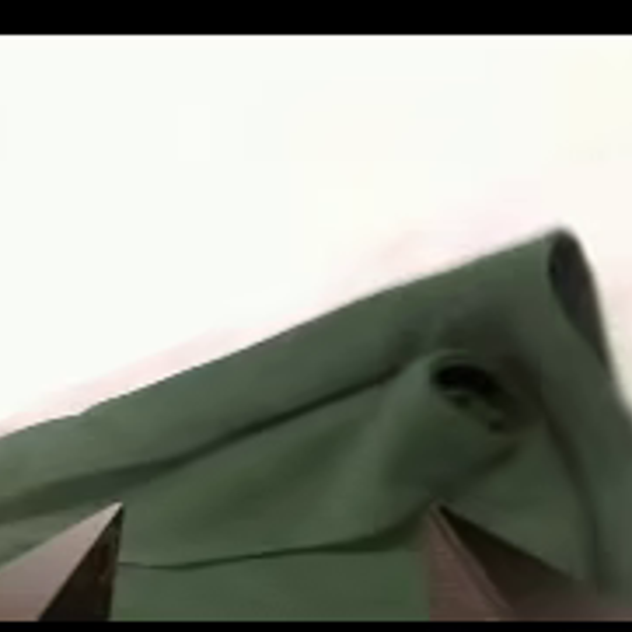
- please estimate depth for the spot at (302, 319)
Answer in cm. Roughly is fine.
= 25
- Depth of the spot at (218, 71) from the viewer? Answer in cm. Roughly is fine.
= 26
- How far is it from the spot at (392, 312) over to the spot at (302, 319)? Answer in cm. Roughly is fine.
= 4
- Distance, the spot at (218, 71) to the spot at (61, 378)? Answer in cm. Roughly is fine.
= 15
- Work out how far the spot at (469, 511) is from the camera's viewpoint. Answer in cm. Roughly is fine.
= 23
